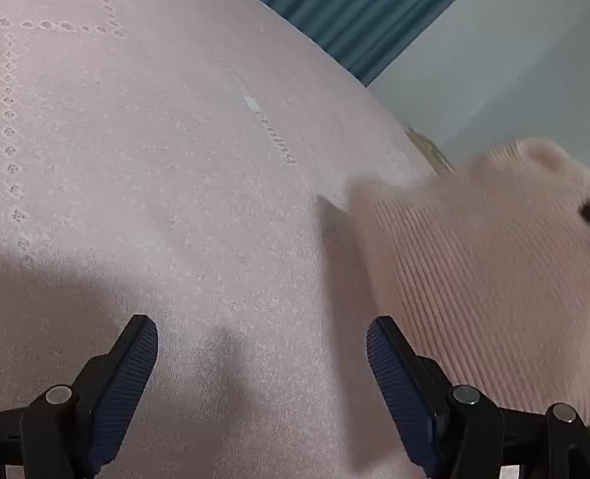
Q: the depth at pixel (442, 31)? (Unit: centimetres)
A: 190.3 cm or so.
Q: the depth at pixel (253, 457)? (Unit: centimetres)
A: 16.4 cm or so.
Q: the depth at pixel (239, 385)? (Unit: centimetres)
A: 18.9 cm or so.
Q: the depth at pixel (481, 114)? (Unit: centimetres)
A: 226.5 cm or so.
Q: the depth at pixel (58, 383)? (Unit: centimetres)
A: 12.3 cm or so.
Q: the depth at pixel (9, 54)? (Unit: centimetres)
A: 19.6 cm or so.
